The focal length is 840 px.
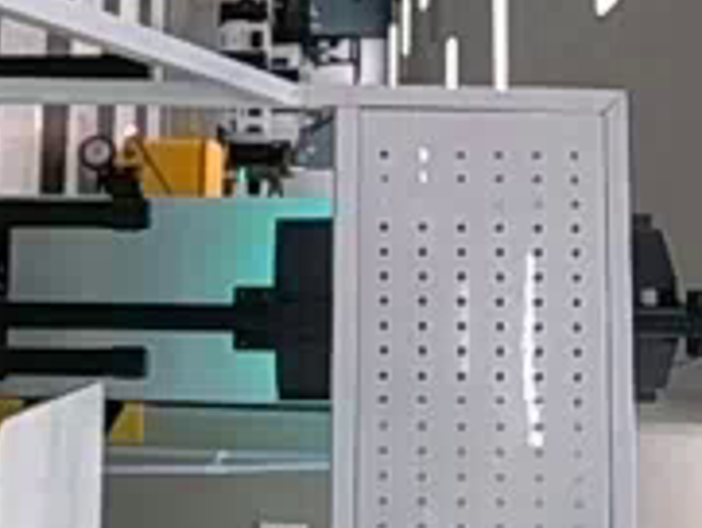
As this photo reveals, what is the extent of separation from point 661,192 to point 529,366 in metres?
3.160

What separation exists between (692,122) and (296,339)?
2.364 m

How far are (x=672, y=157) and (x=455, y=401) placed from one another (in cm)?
313.7

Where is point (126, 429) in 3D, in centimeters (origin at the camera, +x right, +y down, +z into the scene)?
(-59.2, 43.1, 217.6)

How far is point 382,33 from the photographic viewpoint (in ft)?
25.165

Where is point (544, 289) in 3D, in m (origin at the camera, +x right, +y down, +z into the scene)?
(0.123, 0.015, 0.565)

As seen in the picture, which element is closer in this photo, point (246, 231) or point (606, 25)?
point (246, 231)

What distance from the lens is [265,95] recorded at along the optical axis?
0.534 metres

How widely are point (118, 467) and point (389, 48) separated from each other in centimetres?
620.8

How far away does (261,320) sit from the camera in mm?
1439

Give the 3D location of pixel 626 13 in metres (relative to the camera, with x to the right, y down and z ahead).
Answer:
(1.251, -1.154, 3.951)

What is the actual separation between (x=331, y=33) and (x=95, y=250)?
5.868 meters

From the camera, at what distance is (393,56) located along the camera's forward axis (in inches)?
303.68

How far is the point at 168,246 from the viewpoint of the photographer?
222.3 cm

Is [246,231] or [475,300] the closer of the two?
[475,300]

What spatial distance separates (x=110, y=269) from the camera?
221.0cm

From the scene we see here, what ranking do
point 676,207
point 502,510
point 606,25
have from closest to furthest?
point 502,510 → point 676,207 → point 606,25

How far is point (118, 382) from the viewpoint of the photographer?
2192mm

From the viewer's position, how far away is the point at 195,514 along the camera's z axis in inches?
85.53

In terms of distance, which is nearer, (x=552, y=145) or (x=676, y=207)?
(x=552, y=145)

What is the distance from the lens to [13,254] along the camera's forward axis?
220.5 centimetres

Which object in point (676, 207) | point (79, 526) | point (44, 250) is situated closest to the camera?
point (79, 526)

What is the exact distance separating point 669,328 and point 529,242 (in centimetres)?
101.0
